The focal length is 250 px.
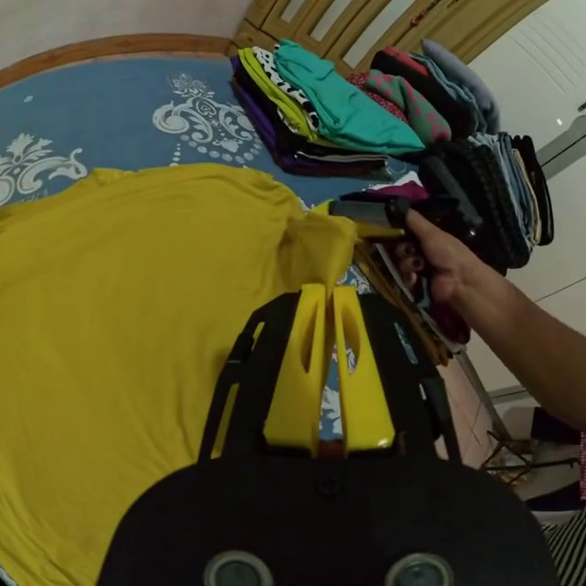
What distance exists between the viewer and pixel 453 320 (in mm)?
525

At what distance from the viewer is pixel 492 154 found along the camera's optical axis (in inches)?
28.88

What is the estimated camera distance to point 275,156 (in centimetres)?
69.7

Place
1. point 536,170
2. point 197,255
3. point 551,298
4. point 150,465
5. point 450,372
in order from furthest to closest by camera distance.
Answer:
1. point 450,372
2. point 551,298
3. point 536,170
4. point 197,255
5. point 150,465

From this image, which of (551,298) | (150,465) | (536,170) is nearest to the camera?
(150,465)

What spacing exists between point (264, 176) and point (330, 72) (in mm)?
614

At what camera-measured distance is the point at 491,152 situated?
73.5cm

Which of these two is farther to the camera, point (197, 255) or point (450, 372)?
point (450, 372)

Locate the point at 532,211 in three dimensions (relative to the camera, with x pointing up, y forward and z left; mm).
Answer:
(348, 690, -966)

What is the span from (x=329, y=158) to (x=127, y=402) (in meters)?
0.76

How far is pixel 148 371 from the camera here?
36.6 cm

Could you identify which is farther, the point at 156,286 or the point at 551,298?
the point at 551,298

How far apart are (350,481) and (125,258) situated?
0.48m

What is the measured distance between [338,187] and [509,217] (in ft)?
2.29

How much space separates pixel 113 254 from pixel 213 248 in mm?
189

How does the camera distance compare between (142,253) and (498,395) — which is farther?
(498,395)

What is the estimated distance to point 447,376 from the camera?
176.5 centimetres

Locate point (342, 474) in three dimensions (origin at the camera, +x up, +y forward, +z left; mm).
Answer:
(-43, 49, -10)

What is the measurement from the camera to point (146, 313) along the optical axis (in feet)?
1.28

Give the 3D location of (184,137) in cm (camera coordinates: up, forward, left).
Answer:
(41.5, 58.1, 30.7)

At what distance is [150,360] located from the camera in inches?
14.67

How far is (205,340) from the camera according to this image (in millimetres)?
424
